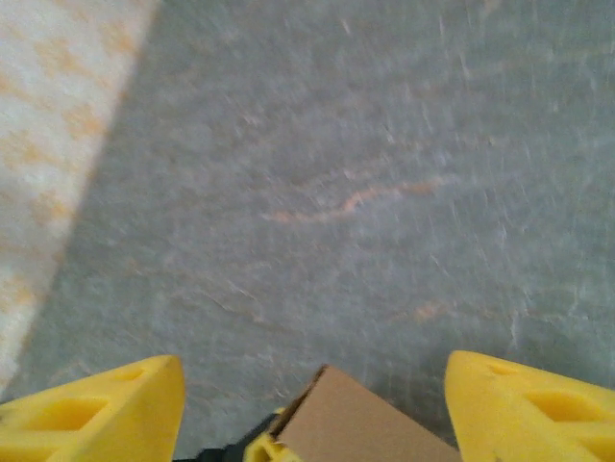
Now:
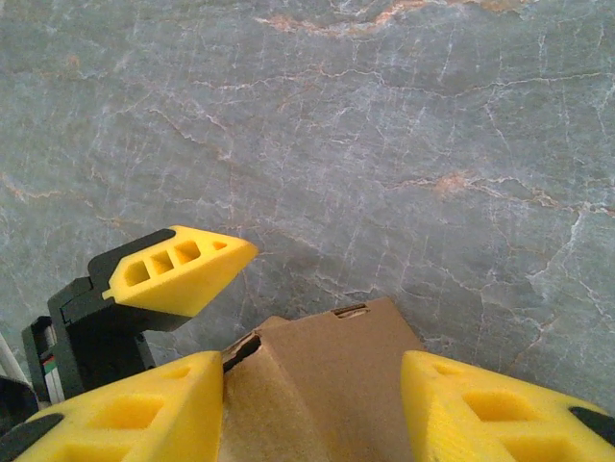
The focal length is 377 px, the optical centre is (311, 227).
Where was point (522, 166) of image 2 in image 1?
[466, 292]
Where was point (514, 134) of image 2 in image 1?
[454, 270]
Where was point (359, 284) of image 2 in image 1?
hidden
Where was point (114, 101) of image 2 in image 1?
[167, 289]
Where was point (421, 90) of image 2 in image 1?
[386, 251]
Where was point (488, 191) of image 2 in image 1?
[449, 313]
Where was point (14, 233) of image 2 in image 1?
hidden
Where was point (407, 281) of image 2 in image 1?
[412, 392]
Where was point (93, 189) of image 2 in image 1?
hidden
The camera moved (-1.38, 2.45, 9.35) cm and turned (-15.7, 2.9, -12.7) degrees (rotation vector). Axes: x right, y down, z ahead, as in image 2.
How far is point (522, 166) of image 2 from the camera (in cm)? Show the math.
Match in image 1: (466, 292)
Lens distortion: small
Corrected for the turn = (466, 292) rotated by (15.7, -2.9, 12.7) degrees = (435, 218)
Parallax in x = 435 - 522 = -87 px
Pixels from centre = 435 - 311 = 124 px
Depth = (focal length · move right - pixels from centre · move ahead) / parallax = (377 · (-1.38) - 124 · 9.35) / (-87) = (-520.26 - 1159.4) / (-87) = -1679.66 / (-87) = 19.3 cm
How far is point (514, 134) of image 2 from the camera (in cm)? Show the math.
Match in image 1: (454, 270)
Lens distortion: small
Corrected for the turn = (454, 270) rotated by (15.7, -2.9, 12.7) degrees = (431, 195)
Parallax in x = 431 - 514 = -83 px
Pixels from centre = 431 - 311 = 120 px
Depth = (focal length · move right - pixels from centre · move ahead) / parallax = (377 · (-1.38) - 120 · 9.35) / (-83) = (-520.26 - 1122) / (-83) = -1642.26 / (-83) = 19.8 cm
